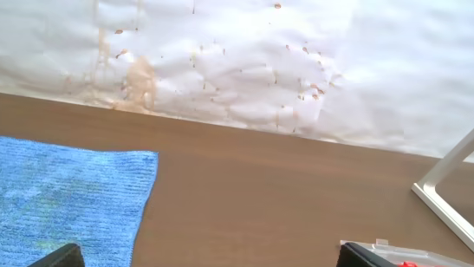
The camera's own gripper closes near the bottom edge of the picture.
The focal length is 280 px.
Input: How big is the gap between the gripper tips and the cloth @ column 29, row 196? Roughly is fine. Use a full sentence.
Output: Measured at the fingertips, my distance to the cloth is 327 mm.
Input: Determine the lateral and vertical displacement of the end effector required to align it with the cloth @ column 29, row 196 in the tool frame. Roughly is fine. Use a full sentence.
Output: The sideways and vertical offset from the gripper's axis to the cloth @ column 29, row 196 is 227 mm left and 123 mm down.
